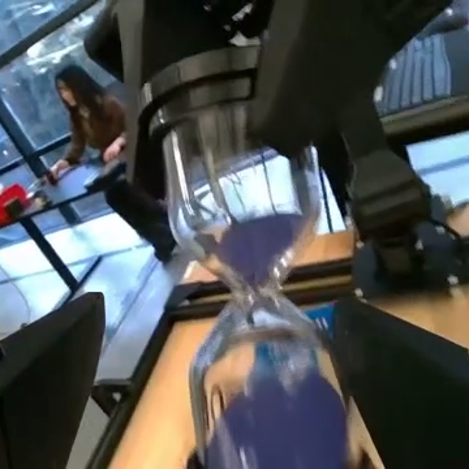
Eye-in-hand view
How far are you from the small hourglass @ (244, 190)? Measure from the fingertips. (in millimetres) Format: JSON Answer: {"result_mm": 35}
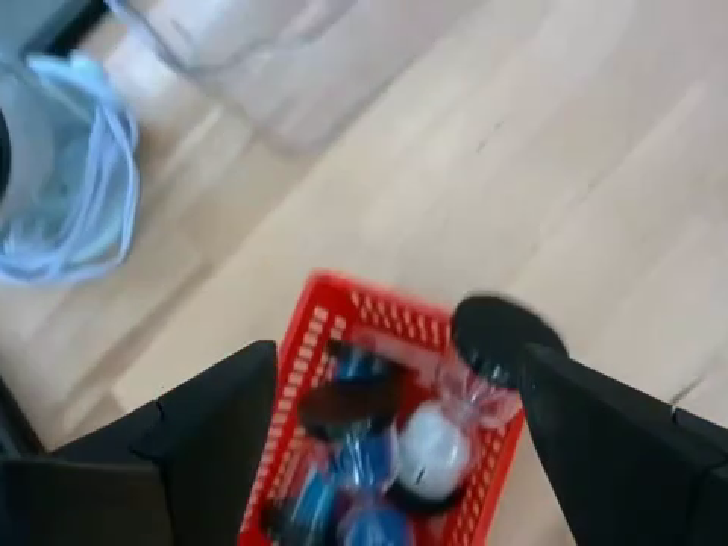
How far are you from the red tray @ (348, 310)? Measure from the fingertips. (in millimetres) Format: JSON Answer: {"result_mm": 148}
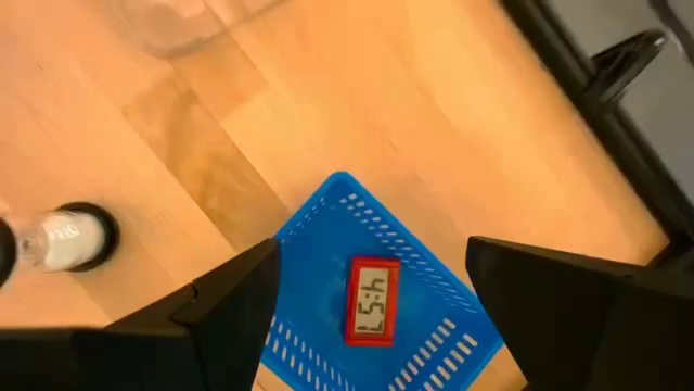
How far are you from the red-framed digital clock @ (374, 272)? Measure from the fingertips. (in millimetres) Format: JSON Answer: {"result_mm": 150}
